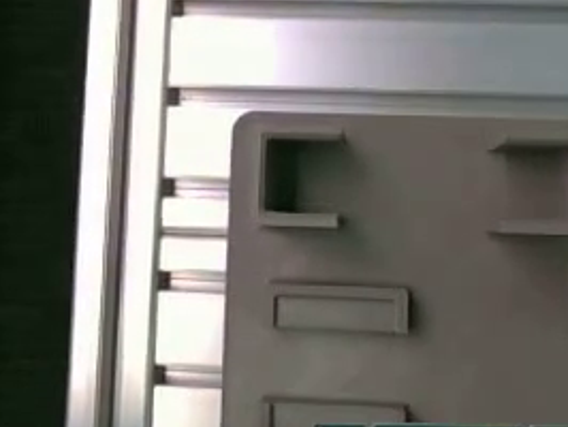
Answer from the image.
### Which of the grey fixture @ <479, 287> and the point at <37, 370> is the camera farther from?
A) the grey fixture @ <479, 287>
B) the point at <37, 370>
B

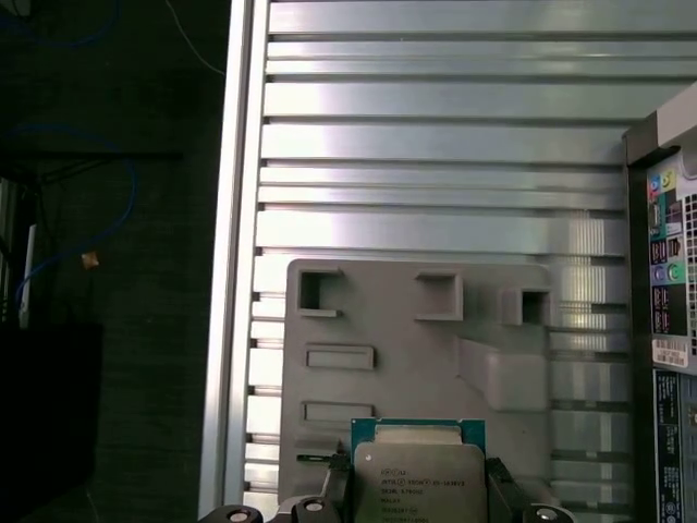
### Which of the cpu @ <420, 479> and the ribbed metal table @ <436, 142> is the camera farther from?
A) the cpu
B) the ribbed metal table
B

